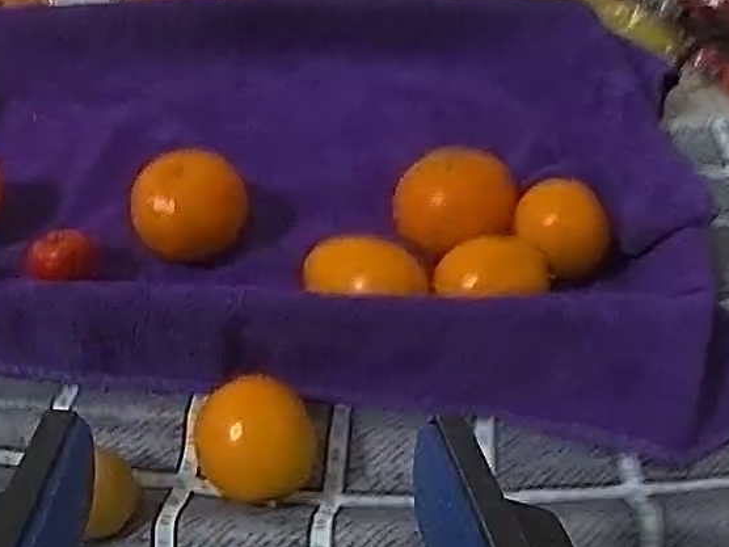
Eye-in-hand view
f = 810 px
Q: Pushing the loose orange at (x=253, y=437) from its right side in the image, would it travel toward the edge or the middle of the photo?
A: the edge
Q: Which direction of camera yaw, right or left, would take the towel at (x=236, y=345) farther from the middle of the image?
A: right
